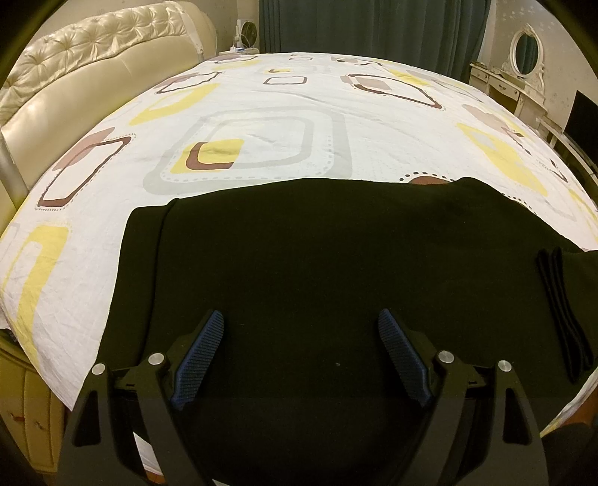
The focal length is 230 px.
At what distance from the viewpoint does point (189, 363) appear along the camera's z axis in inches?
2.65

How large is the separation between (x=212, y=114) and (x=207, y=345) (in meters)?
0.386

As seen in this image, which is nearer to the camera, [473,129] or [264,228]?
[264,228]

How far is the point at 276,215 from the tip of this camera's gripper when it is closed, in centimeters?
5.9

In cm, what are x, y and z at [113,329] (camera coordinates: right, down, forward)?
(-11.3, 4.7, 9.7)

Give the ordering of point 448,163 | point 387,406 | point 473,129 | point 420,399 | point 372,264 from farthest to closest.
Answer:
point 473,129 > point 448,163 > point 372,264 > point 387,406 > point 420,399

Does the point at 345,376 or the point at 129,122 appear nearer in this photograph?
the point at 345,376

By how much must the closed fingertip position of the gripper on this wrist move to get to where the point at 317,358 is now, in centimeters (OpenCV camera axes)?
(0.7, 1.4, -3.4)

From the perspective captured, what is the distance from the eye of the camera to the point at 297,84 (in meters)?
0.431

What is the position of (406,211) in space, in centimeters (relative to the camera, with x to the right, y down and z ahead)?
(7.4, -2.8, 14.8)

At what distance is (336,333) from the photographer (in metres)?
0.104

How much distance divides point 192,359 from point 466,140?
0.462 meters

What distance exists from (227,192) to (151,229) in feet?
0.200

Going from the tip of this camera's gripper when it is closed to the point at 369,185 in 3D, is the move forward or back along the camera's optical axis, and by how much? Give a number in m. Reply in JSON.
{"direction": "forward", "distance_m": 0.032}

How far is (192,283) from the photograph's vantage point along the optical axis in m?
0.116

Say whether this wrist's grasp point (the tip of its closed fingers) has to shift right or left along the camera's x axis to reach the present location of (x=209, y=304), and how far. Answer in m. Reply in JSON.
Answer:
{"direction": "left", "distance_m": 0.047}

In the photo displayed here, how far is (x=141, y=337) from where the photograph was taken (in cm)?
9.7

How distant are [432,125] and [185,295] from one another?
0.429 meters

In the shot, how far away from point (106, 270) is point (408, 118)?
0.460m

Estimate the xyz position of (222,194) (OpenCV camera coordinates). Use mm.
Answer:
(-55, -40, 152)

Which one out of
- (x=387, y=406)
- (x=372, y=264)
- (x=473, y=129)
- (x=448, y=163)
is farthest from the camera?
(x=473, y=129)

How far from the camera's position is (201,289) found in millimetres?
114

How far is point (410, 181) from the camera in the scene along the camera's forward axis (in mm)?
203

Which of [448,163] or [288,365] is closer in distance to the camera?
[288,365]

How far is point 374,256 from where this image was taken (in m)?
0.128

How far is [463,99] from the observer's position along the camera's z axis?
53.5 cm

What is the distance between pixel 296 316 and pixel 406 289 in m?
0.063
